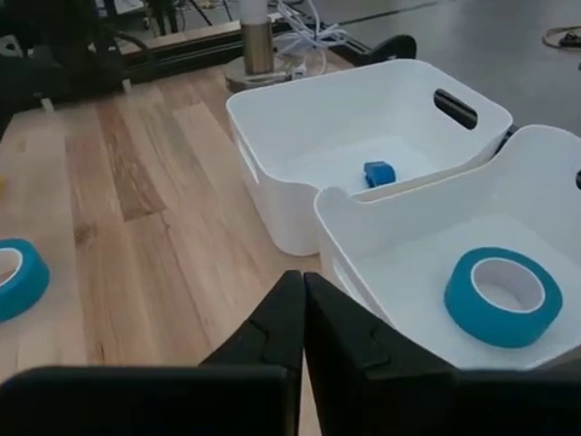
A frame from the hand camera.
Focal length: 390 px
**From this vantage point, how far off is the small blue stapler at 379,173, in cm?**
Its depth is about 35.6 cm.

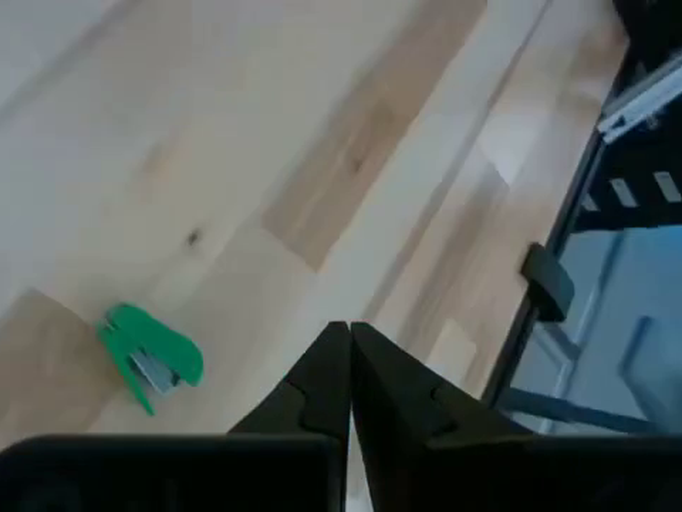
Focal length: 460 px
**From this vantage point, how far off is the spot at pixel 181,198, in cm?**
Its depth is about 17.9 cm.

